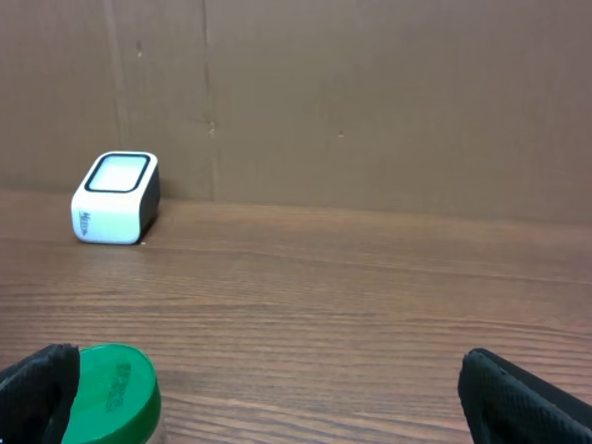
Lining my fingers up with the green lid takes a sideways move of 68 mm to the left.
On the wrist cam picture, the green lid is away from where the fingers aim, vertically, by 78 mm down.
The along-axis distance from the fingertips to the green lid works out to 53 mm.
